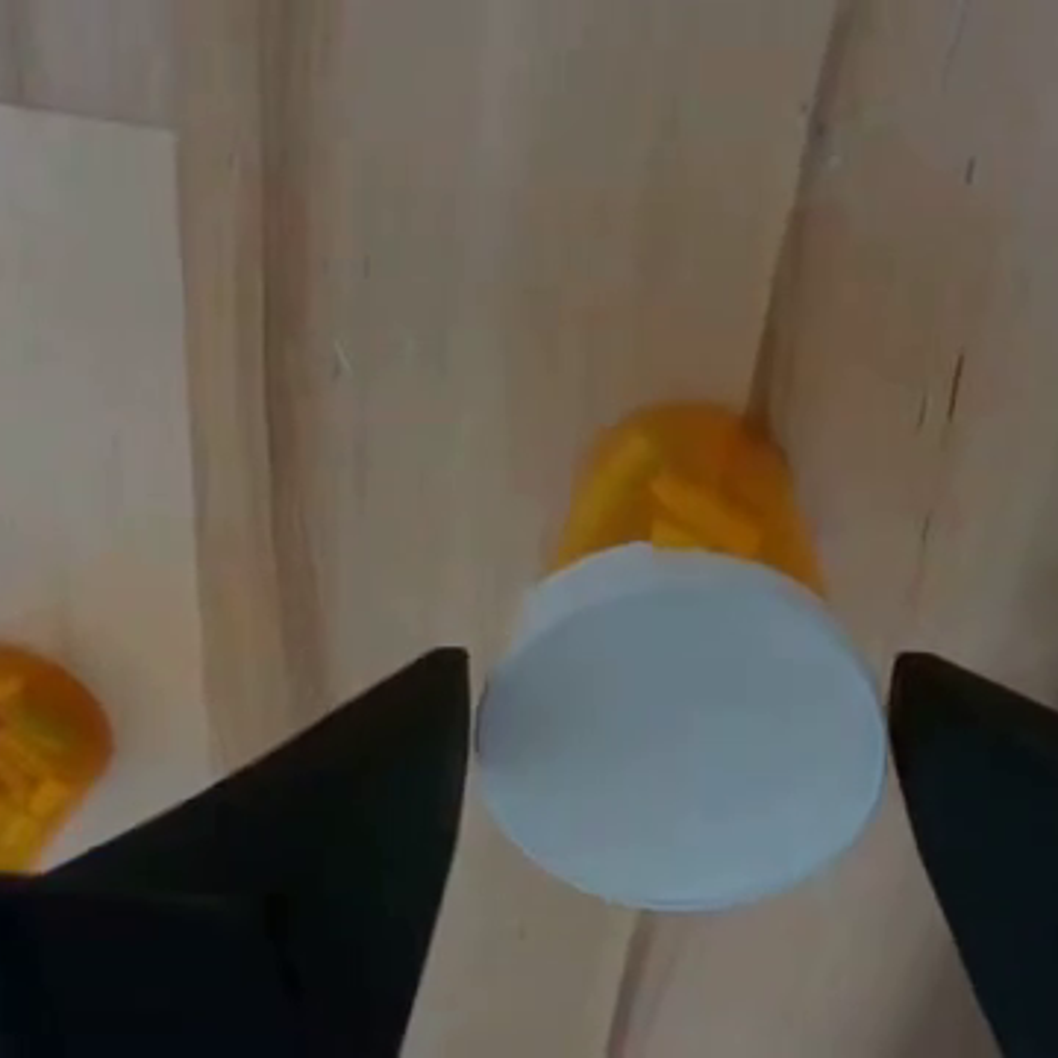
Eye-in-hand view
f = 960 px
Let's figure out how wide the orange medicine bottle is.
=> The physical width of the orange medicine bottle comes out to 3.8 cm.
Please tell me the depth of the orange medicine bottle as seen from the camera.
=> From the viewpoint of this photo, the orange medicine bottle is 13.7 cm away.
